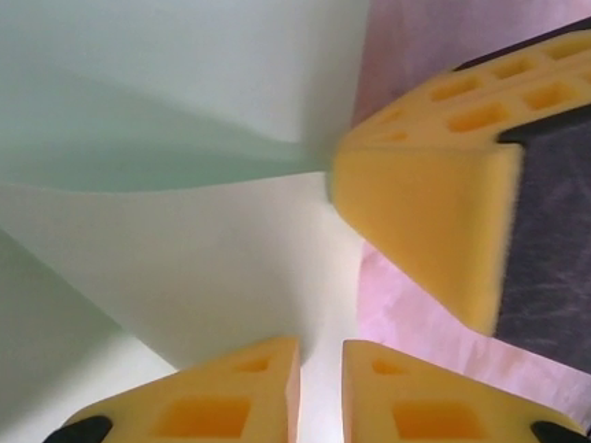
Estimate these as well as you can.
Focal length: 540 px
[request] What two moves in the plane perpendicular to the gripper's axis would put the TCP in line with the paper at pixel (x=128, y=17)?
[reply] You'd move 31 mm left and 56 mm up.
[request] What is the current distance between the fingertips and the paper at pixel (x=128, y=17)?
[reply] It measures 66 mm.
